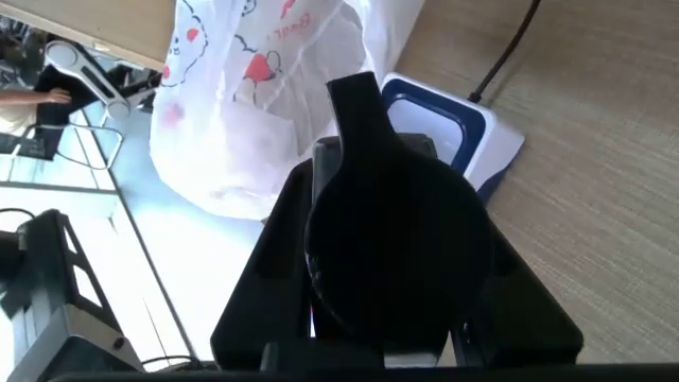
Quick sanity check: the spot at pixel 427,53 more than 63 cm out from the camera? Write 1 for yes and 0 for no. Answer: 0
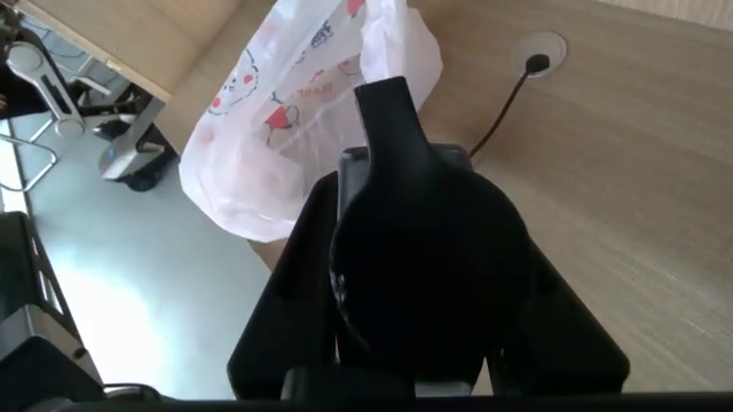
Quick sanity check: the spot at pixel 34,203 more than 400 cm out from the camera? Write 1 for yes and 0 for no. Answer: 0
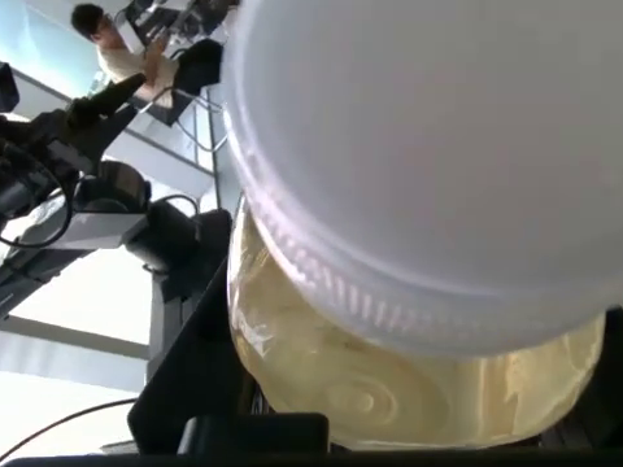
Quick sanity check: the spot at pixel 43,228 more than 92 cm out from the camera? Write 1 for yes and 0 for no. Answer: 0
